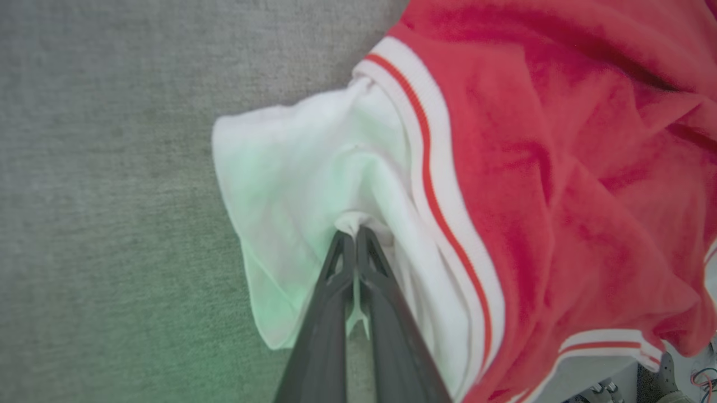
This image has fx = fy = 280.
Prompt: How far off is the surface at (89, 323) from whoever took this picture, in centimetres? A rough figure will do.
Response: Close to 10 centimetres.

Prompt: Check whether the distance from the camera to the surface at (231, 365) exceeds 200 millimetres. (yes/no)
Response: No.

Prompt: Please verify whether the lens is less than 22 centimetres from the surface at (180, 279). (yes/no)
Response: Yes.

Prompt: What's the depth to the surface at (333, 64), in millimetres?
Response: Roughly 119 millimetres.

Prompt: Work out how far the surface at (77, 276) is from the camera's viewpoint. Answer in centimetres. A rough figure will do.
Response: Its depth is about 10 centimetres.

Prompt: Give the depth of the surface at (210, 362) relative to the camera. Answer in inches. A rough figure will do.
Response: Close to 4 inches.

